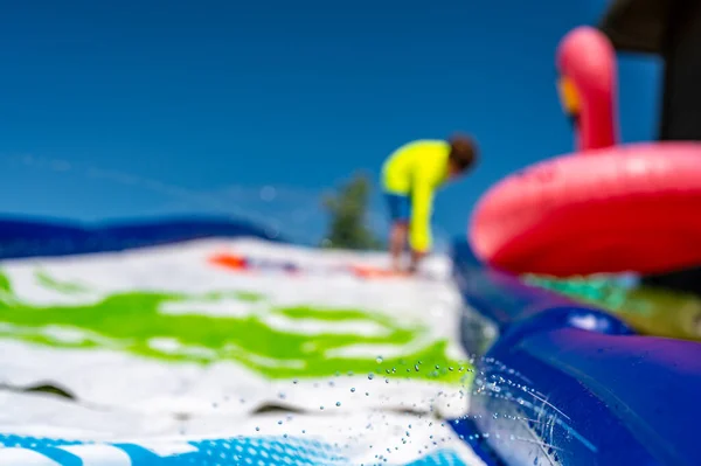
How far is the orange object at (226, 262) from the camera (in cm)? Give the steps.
Opposite edges: (209, 257), (248, 265)
Real size ≈ 18.2 cm
Size in pixels = sqrt((248 - 209)^2 + (265 - 257)^2) = 40 px
Focal length ≈ 540 px
Depth = focal length * real size / size in pixels = 540 * 18.2 / 40 = 245.7 cm
